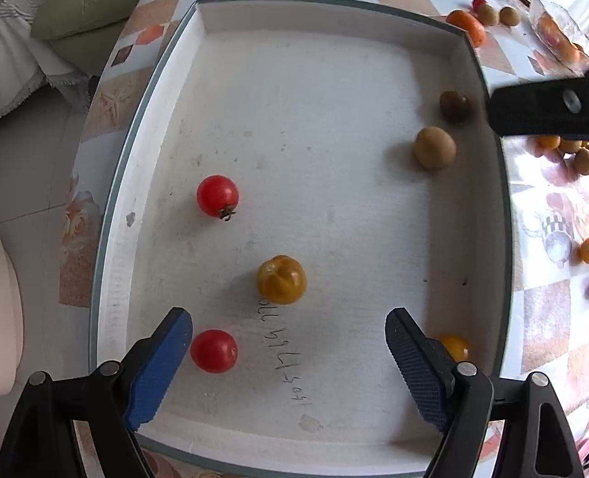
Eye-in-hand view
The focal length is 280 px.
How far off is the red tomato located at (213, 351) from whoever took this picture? Approx. 12.3 centimetres.
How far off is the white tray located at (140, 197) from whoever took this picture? Approx. 14.9 centimetres.
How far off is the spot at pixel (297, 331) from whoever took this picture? Approx. 14.1 centimetres.
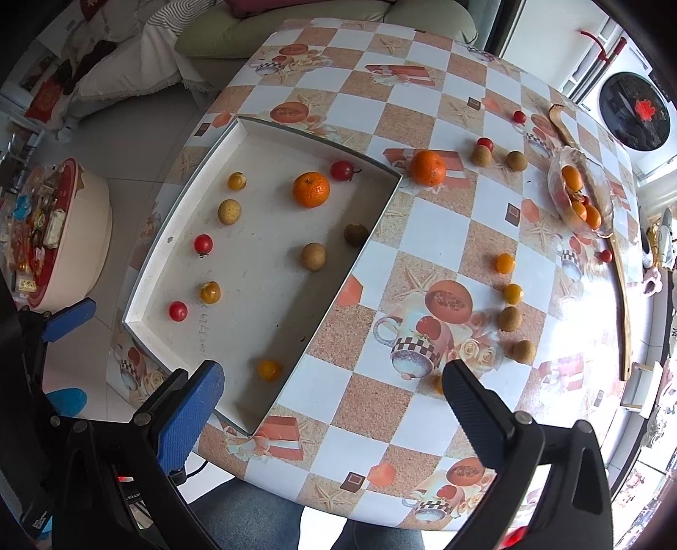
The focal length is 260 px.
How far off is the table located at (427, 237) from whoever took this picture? Approx. 25.2 centimetres.
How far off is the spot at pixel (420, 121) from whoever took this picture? Approx. 26.4 centimetres.
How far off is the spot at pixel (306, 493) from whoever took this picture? Approx. 23.0 centimetres.
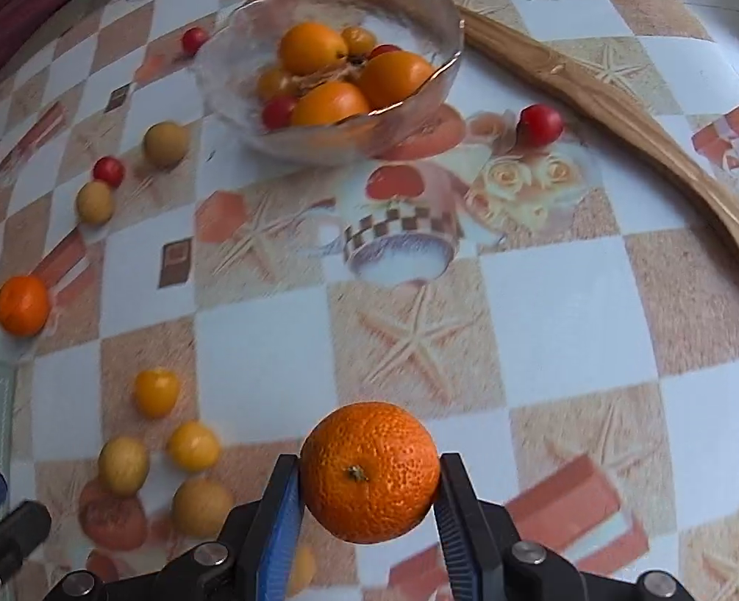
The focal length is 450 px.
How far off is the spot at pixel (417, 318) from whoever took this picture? Approx. 18.4 centimetres.
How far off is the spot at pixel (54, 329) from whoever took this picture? Approx. 22.9 centimetres.
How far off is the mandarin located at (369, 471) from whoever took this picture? Approx. 9.6 centimetres.
